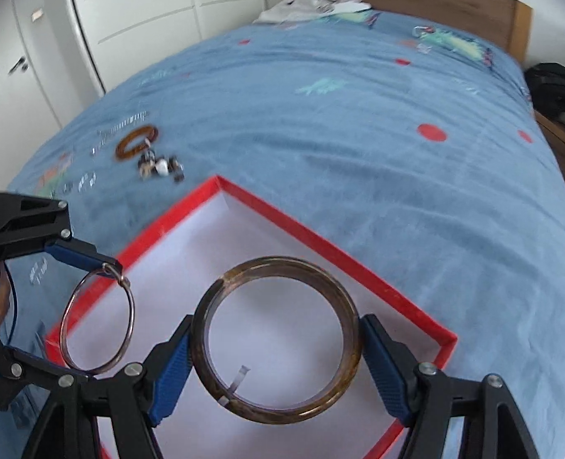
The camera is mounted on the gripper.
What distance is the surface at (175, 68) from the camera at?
60.5 centimeters.

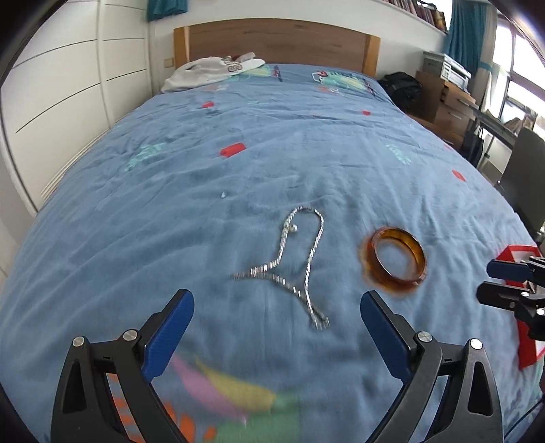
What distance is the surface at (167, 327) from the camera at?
7.4 centimeters.

